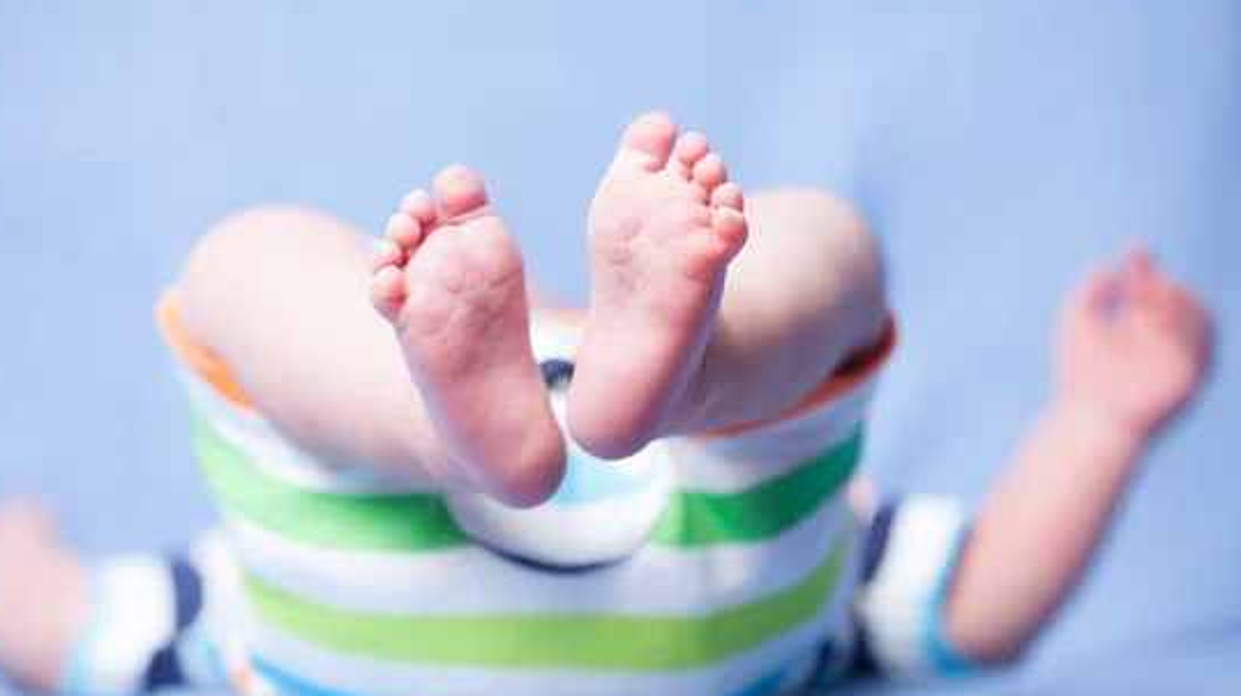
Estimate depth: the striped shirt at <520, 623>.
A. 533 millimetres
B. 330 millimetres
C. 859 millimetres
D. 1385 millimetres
C. 859 millimetres
